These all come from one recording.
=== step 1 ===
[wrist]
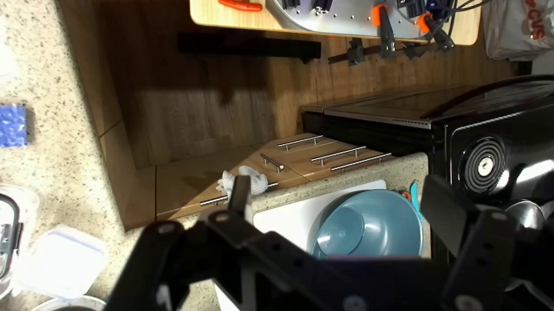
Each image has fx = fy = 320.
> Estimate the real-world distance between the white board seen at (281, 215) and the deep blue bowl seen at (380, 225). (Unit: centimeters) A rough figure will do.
I'd say 26 cm.
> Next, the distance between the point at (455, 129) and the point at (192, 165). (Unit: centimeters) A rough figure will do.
Roughly 94 cm.
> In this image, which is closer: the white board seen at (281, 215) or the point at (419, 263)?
The point at (419, 263) is nearer the lens.
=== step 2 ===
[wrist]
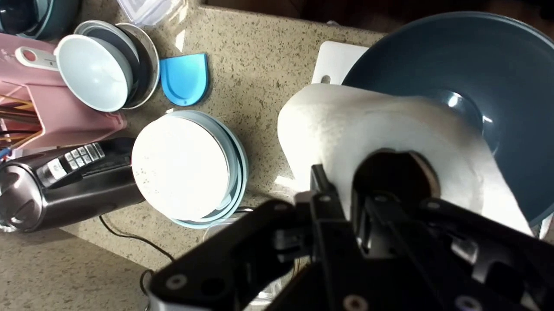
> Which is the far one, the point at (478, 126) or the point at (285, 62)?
Looks like the point at (285, 62).
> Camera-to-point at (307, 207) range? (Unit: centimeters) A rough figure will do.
13 cm.
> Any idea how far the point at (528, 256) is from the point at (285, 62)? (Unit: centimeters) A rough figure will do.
Just about 54 cm.
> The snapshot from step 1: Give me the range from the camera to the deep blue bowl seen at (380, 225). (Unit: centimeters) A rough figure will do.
Around 80 cm.
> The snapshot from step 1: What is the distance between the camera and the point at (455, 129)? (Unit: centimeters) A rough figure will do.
I'd estimate 82 cm.
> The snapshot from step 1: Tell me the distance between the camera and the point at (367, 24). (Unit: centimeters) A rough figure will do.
I'd say 66 cm.
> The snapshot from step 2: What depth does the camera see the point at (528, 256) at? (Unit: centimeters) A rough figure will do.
It's 9 cm away.
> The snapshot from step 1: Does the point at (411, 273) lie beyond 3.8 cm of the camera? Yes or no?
yes
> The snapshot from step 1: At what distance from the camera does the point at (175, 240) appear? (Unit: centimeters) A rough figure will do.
The point at (175, 240) sits about 10 cm away.
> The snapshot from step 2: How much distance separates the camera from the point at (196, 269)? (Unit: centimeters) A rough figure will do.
Roughly 9 cm.
